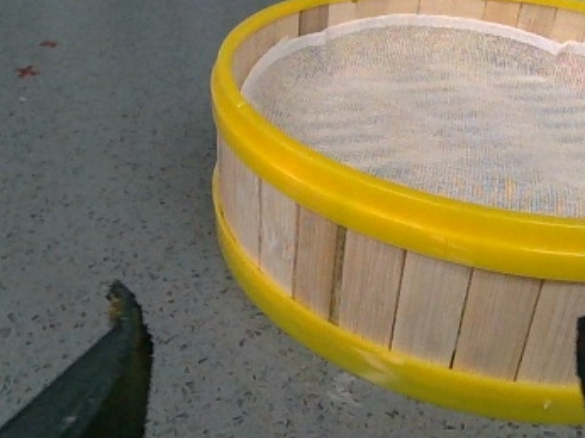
Please report the left/right offset of the yellow-rimmed wooden steamer basket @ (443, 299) from the gripper.
a. 3.0 cm to the left b. 3.0 cm to the right

b

How far should I advance the hand so its fingertips are level with the yellow-rimmed wooden steamer basket?
a. 1.8 cm b. 6.6 cm c. 12.6 cm d. 3.4 cm

b

